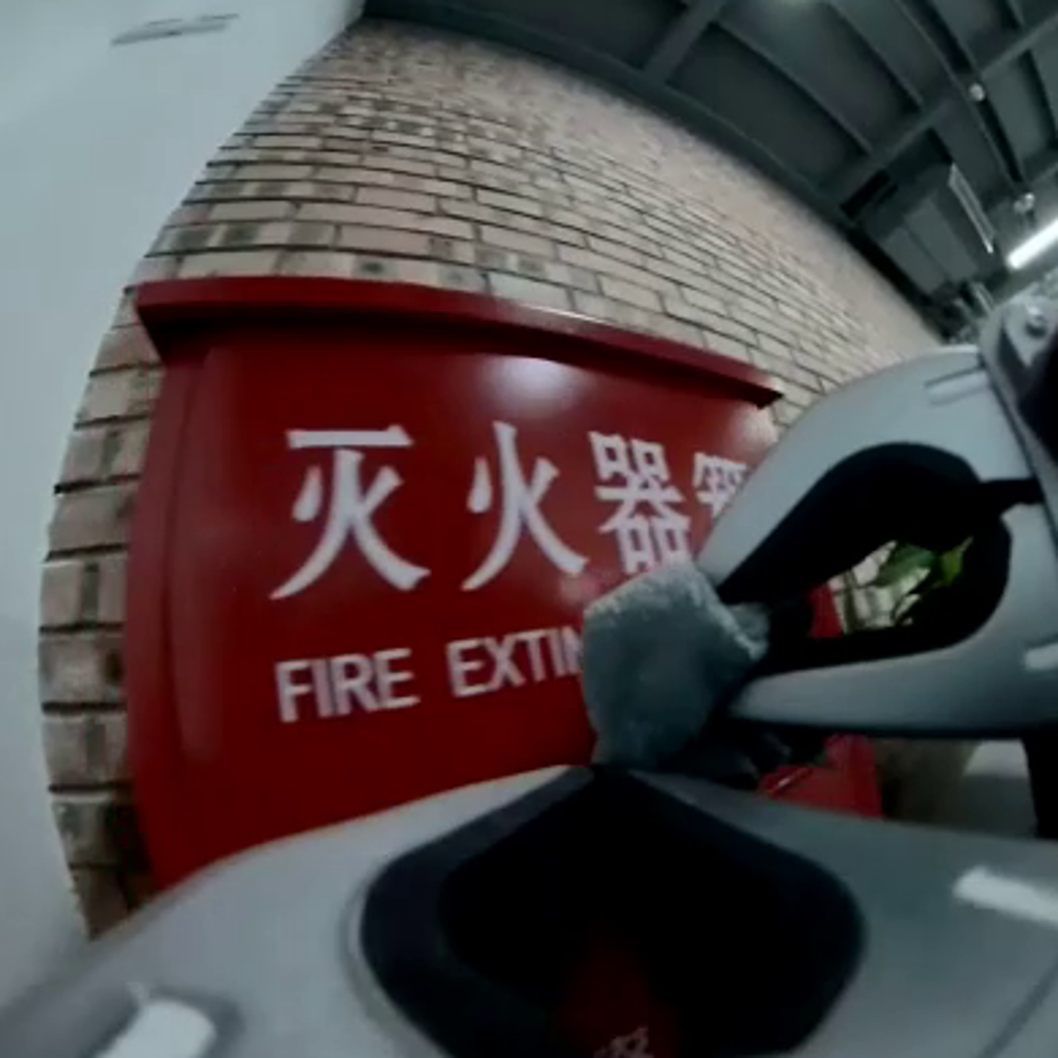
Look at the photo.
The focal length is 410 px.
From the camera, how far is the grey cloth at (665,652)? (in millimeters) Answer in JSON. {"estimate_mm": 96}
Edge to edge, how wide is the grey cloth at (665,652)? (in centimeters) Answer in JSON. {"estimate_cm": 4.1}
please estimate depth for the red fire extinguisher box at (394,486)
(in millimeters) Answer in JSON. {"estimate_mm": 135}
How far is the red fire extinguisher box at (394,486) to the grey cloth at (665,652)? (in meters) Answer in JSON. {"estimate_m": 0.105}
